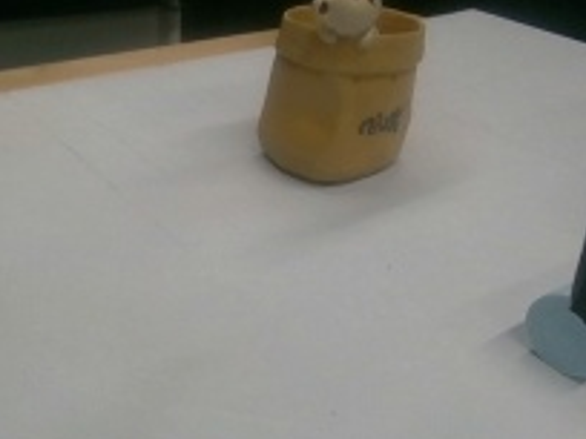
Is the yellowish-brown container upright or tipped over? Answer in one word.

Upright

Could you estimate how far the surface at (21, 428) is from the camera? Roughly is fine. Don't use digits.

Eighteen centimetres

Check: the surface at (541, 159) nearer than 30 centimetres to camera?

No

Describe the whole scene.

A yellowish-brown container shaped like a sack, with a small pale animal figure at its rim, stands on a white surface. At the right edge is part of a dark object with a rounded light blue piece at its bottom. The background is mostly dark.

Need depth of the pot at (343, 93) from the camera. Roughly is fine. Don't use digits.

Thirty-one centimetres

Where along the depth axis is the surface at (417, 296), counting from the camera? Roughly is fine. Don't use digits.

Twenty-six centimetres

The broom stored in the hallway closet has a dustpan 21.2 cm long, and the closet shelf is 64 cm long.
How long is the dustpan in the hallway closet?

21.2 cm

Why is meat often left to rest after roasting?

Resting helps the meat hold on to more of its juices when it is cut.

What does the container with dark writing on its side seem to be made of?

It seems to be made of ceramic or a similar hard, molded material.

